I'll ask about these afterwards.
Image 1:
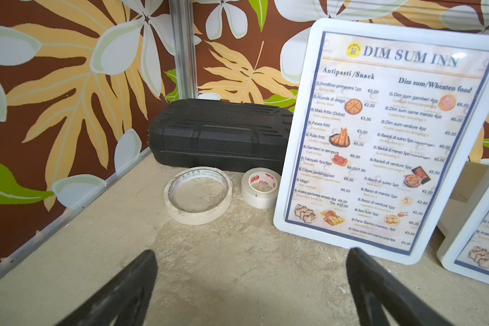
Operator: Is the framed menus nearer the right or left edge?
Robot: right
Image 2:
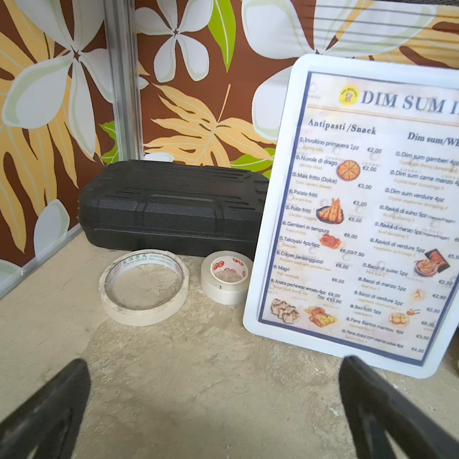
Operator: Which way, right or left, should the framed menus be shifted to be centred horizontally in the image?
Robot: left
